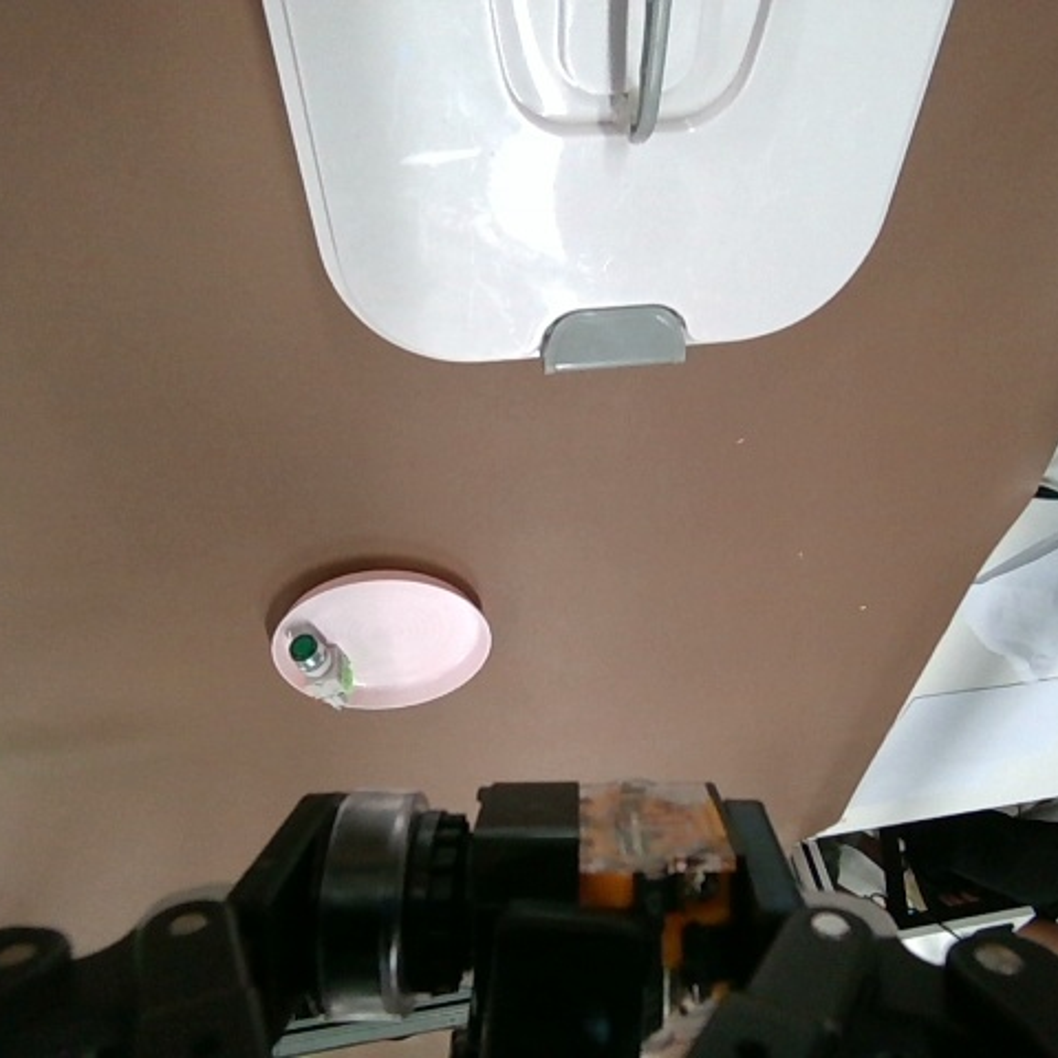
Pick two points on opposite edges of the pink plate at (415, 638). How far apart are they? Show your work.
Real size ≈ 18.2 cm
Opposite edges: (272, 640), (490, 640)
Apparent size = 490 - 272 = 218 px
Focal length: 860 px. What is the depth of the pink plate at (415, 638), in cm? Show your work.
Distance = focal length × real size / apparent size = 860 × 18.2 / 218 = 71.8 cm
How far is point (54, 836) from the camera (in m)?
0.89
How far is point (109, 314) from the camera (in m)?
0.48
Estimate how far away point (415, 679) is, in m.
0.79
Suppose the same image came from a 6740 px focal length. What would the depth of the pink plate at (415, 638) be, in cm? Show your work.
Distance = focal length × real size / apparent size = 6740 × 18.2 / 218 = 562.7 cm
